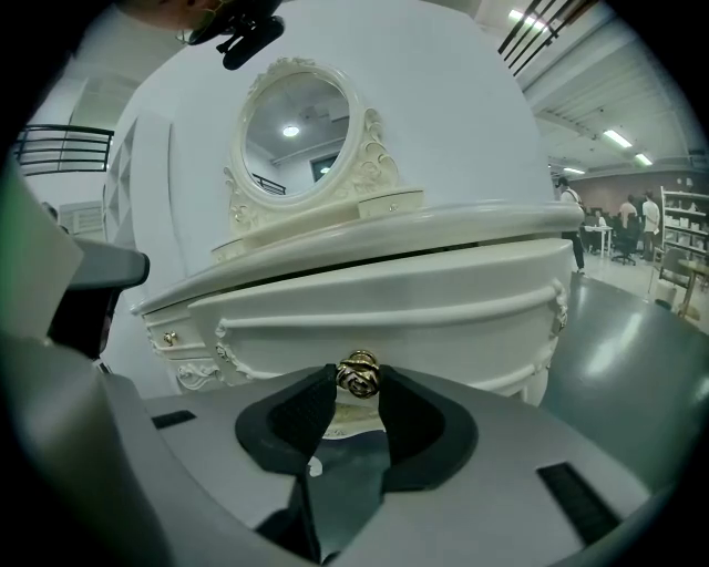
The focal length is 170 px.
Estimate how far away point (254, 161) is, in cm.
50.8
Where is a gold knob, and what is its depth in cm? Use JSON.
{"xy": [358, 372], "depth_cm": 8.0}
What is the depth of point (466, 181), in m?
0.450
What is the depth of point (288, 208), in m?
0.506
